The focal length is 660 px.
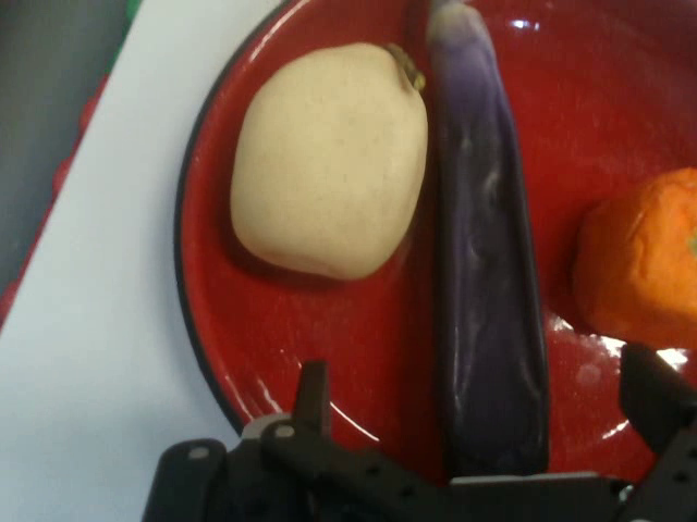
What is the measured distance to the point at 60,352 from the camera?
0.842 ft

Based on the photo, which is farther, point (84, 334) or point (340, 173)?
point (84, 334)

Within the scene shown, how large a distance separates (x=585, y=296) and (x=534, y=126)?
7.7 cm

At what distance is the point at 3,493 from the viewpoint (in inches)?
9.64

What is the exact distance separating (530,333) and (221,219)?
119 millimetres

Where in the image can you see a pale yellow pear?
(328, 163)

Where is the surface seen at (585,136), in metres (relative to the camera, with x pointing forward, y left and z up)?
(0.275, -0.098, 0.052)

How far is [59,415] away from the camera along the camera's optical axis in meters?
0.251

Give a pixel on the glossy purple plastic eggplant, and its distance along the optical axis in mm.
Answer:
(485, 273), 230 mm

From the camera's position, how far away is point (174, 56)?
11.25 inches

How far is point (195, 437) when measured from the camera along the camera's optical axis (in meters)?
0.249

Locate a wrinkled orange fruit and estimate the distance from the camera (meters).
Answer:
(642, 262), 0.216 meters

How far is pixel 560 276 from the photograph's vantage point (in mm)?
261

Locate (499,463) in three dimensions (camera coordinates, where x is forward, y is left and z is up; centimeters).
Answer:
(21.5, -4.9, -6.6)

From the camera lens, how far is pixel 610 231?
0.766 ft

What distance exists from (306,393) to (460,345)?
0.089 metres

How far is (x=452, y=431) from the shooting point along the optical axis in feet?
0.718

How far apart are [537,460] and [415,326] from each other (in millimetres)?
66

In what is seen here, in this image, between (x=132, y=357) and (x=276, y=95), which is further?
(x=132, y=357)

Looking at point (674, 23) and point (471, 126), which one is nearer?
point (471, 126)
